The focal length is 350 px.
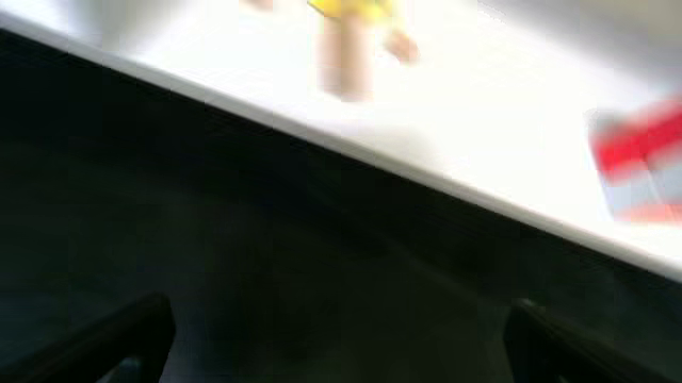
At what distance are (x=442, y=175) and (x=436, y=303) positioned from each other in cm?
11.4

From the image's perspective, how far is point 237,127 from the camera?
0.250 metres

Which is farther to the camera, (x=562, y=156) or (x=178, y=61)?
(x=562, y=156)

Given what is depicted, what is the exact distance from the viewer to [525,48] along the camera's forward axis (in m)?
0.223

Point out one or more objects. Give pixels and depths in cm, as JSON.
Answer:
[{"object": "small wooden rattle toy", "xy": [346, 44], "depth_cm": 18.3}, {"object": "coloured cube", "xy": [645, 160], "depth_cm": 18.0}]

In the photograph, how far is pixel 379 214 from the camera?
0.843 ft

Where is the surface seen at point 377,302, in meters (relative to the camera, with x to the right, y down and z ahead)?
(0.026, 0.073, 0.234)

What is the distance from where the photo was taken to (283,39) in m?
0.173

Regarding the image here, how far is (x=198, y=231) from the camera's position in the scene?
8.63 inches

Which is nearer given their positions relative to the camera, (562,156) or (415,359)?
(562,156)

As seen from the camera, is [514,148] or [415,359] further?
[415,359]

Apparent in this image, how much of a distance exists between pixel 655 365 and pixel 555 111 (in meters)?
0.233

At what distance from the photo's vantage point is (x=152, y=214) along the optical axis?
0.215 meters

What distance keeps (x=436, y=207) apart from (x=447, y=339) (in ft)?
0.313

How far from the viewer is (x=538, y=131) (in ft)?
0.664

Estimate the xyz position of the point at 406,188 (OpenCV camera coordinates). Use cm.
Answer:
(5.2, -0.5, 27.0)

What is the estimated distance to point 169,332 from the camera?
96 mm

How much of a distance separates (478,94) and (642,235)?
0.403ft
